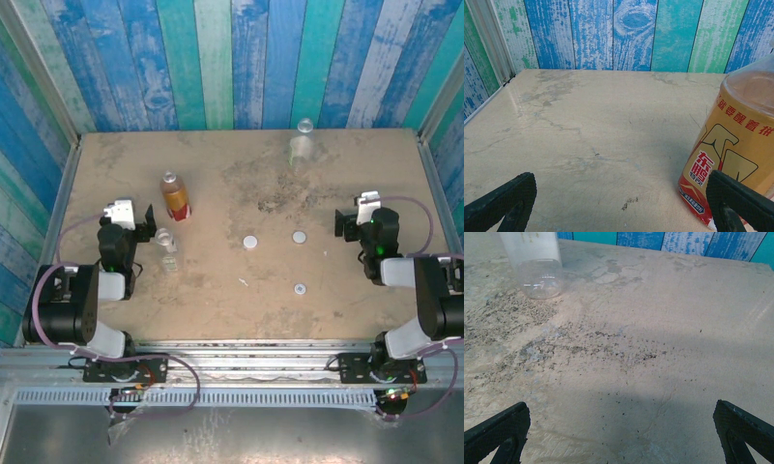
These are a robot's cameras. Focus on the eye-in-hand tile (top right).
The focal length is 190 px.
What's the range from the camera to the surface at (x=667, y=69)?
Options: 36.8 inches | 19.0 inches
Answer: 19.0 inches
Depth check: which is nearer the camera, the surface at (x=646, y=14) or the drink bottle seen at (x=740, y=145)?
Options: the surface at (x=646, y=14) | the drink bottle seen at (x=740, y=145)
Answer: the drink bottle seen at (x=740, y=145)
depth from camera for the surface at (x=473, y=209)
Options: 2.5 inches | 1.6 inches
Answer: 2.5 inches
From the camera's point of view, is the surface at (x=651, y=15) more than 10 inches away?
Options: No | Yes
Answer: Yes
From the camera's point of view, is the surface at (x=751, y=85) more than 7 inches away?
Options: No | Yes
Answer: No
